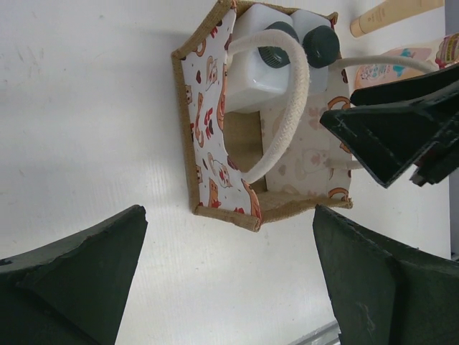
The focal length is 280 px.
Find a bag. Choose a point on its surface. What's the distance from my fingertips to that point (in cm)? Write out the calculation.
Where the fingertips would meet: pixel (230, 209), depth ≈ 14.9 cm
Bag: pixel (287, 167), depth ≈ 39.9 cm
Forward = object depth - fingertip depth = 39.9 - 14.9 = 25.0 cm
Right of the fingertips ≈ 8.2 cm
Down from the fingertips ≈ -3.0 cm
Distance = √(forward² + right² + down²) = √(25.0² + 8.2² + (-3.0)²) = 26.5 cm
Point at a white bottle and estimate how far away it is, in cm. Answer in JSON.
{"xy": [255, 83], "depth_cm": 24.7}
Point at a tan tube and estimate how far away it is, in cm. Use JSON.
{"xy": [392, 11], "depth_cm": 44.8}
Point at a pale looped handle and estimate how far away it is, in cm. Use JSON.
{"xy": [268, 37], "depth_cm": 18.4}
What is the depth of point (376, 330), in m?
0.08
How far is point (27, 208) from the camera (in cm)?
30.7
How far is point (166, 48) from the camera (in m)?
0.37
